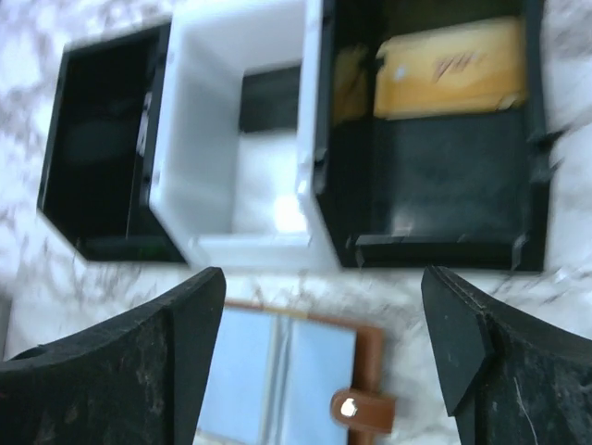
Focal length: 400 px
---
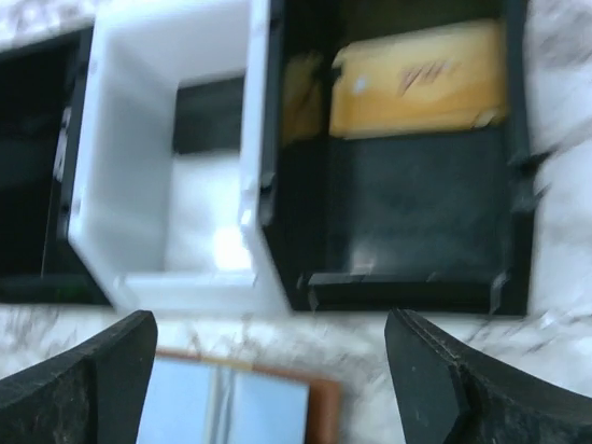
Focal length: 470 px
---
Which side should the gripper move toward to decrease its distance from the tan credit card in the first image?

right

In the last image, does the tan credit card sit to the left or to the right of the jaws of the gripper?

right

